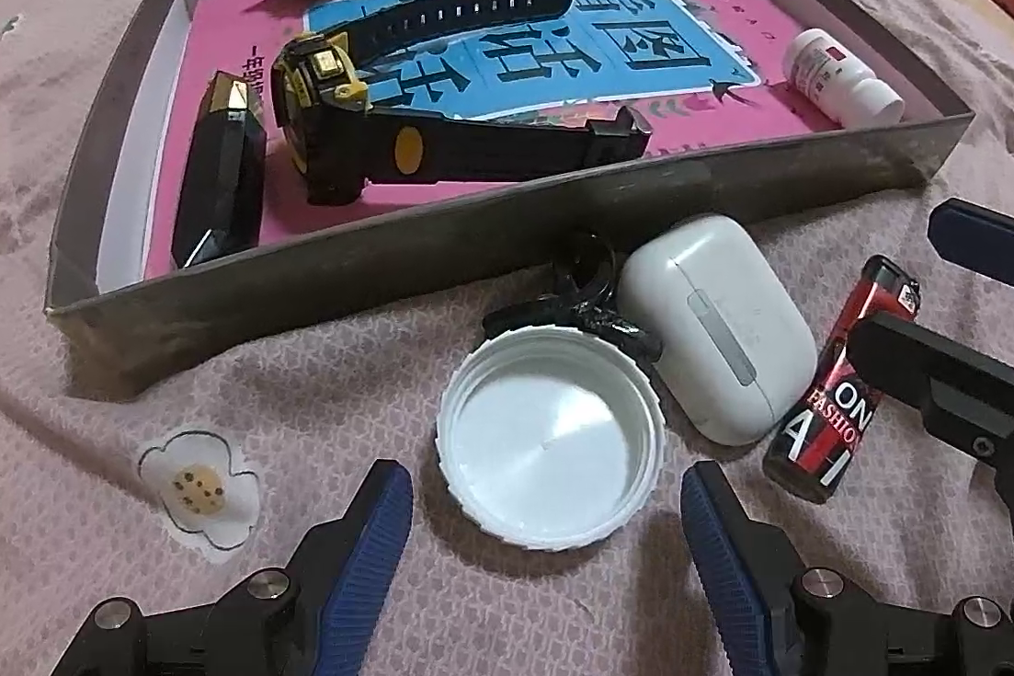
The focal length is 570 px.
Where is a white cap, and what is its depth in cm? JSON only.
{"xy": [548, 444], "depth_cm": 12.7}
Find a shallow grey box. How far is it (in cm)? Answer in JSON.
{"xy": [470, 237], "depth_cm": 12.4}
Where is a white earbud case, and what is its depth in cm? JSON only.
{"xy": [713, 329], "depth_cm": 13.5}
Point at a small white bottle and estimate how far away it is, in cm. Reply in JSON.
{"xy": [837, 76], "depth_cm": 17.6}
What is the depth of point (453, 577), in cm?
11.3
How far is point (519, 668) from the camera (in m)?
0.102
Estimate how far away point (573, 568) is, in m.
0.117
